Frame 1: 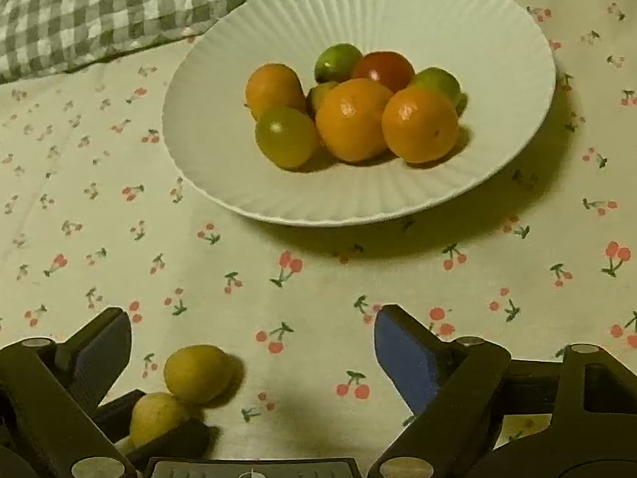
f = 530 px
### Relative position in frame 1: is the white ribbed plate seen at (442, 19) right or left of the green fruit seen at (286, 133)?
right

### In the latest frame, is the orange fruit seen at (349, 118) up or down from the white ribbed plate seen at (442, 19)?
down

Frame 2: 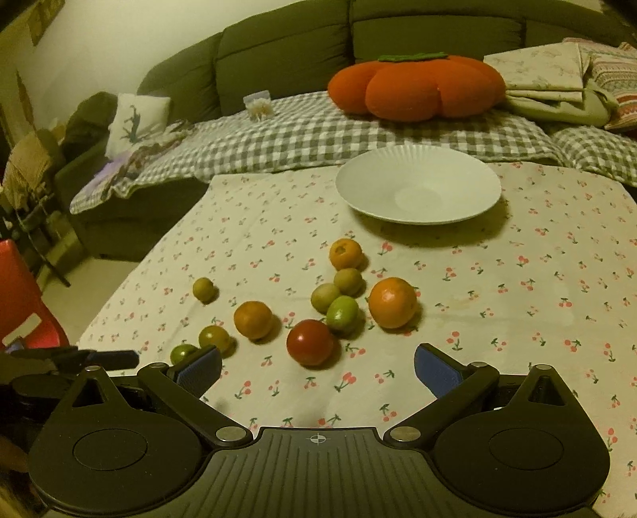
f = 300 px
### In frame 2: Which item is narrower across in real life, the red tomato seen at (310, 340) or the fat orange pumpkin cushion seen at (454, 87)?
the red tomato

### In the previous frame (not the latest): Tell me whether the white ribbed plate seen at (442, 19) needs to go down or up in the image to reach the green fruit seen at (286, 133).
down

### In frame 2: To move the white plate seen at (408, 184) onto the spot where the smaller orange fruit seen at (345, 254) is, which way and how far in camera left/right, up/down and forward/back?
9.9 cm left, then 10.8 cm down, then 10.1 cm back

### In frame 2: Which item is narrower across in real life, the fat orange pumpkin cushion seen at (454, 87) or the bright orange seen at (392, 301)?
the bright orange

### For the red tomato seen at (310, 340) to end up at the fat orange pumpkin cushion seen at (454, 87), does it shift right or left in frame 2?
right

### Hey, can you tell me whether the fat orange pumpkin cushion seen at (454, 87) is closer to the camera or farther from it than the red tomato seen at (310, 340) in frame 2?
farther

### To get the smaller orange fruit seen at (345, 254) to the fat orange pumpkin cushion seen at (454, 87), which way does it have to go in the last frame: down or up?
up

